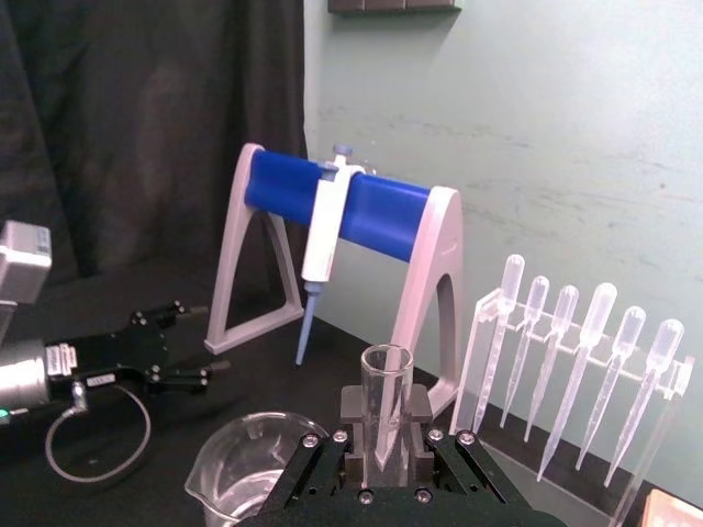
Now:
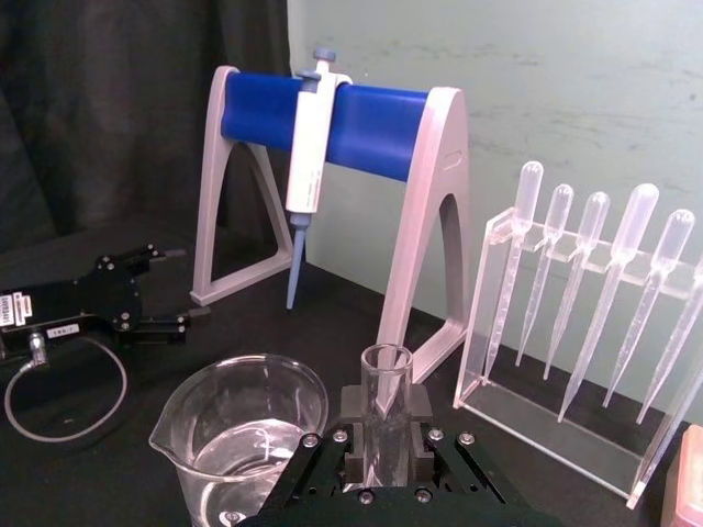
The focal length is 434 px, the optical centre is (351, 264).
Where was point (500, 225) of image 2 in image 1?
[488, 305]
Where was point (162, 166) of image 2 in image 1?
[181, 216]
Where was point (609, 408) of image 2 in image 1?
[581, 471]
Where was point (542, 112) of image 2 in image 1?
[531, 188]
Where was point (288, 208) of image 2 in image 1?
[303, 276]
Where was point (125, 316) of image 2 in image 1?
[156, 369]
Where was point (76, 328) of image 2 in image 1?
[112, 378]
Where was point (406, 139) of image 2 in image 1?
[410, 227]
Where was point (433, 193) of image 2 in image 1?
[432, 273]
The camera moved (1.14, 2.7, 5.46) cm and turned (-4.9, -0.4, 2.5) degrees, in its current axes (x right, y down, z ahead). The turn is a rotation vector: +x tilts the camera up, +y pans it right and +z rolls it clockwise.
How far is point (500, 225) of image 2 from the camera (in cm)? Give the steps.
Same point in image 1: (488, 305)
Lens distortion: small
Without the rotation = (488, 305) rotated by (4.9, 0.4, -2.5) degrees = (492, 262)
Disparity in y = 262 − 225 = 37 px
Pixels from centre = 262 − 264 = -2 px
Depth = (focal length × move down − pixels from centre × move ahead) / disparity = (434 × 2.7 − (-2) × 5.46) / 37 = (1171.8 − (-10.92)) / 37 = 1182.72 / 37 = 32.0 cm
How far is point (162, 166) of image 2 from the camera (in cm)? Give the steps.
Same point in image 1: (181, 216)
Lens distortion: small
Without the rotation = (181, 216) rotated by (4.9, 0.4, -2.5) degrees = (180, 186)
Disparity in y = 186 − 166 = 20 px
Pixels from centre = 186 − 264 = -78 px
Depth = (focal length × move down − pixels from centre × move ahead) / disparity = (434 × 2.7 − (-78) × 5.46) / 20 = (1171.8 − (-425.88)) / 20 = 1597.68 / 20 = 79.9 cm
